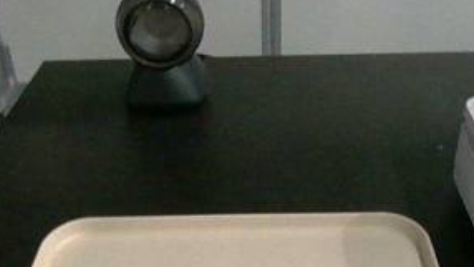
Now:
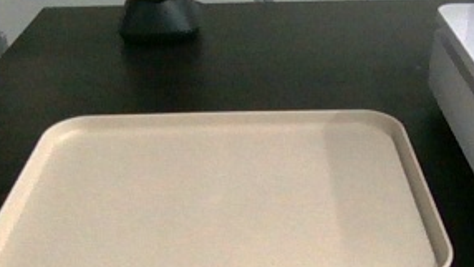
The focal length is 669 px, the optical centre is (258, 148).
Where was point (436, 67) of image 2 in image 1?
[463, 165]
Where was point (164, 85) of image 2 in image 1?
[171, 169]
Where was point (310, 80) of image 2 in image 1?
[326, 163]
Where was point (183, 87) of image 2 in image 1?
[191, 171]
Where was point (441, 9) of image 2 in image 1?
[469, 103]
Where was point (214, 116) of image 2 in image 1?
[225, 218]
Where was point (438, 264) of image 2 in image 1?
out of view
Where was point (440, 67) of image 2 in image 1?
[467, 168]
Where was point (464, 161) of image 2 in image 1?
out of view
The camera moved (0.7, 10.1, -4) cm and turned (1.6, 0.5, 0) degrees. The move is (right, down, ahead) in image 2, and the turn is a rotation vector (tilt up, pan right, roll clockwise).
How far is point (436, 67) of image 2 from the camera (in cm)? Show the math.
Same point in image 1: (463, 165)
Lens distortion: small
Corrected for the turn = (463, 165) rotated by (-1.6, -0.5, 0) degrees = (457, 184)
Shift in y = 184 - 67 = 117 px
Pixels from centre = 184 - 148 = 36 px
Depth = (focal length × move down - pixels from centre × move ahead) / shift = (669 × 10.1 - 36 × (-4)) / 117 = (6756.9 - (-144)) / 117 = 6900.9 / 117 = 59.0 cm
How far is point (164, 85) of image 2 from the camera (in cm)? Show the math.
Same point in image 1: (171, 169)
Lens distortion: small
Corrected for the turn = (171, 169) rotated by (-1.6, -0.5, 0) degrees = (165, 188)
Shift in y = 188 - 85 = 103 px
Pixels from centre = 188 - 148 = 40 px
Depth = (focal length × move down - pixels from centre × move ahead) / shift = (669 × 10.1 - 40 × (-4)) / 103 = (6756.9 - (-160)) / 103 = 6916.9 / 103 = 67.2 cm
